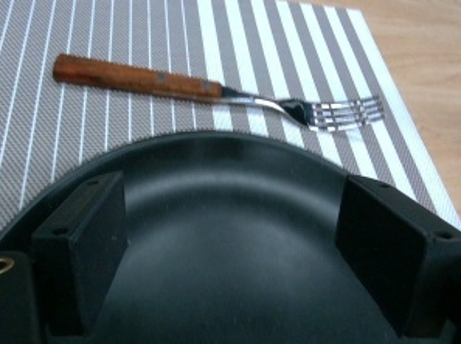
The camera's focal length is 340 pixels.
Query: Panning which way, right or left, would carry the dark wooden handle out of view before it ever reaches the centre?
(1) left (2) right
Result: 2
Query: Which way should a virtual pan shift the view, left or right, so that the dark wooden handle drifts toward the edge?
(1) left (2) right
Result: 2
